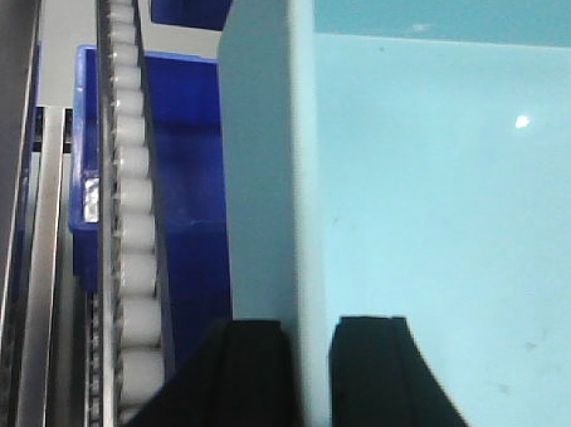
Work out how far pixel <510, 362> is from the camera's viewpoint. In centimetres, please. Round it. The camera is 20 cm from pixel <510, 362>.
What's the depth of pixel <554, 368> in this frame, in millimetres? The depth is 207 mm.
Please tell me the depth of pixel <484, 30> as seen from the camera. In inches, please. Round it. 9 in from the camera.
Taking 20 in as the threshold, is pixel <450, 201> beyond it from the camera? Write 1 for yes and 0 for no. 0
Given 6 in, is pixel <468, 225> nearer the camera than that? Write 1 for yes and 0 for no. 0
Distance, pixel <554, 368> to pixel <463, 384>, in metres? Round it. They're about 0.03 m apart.
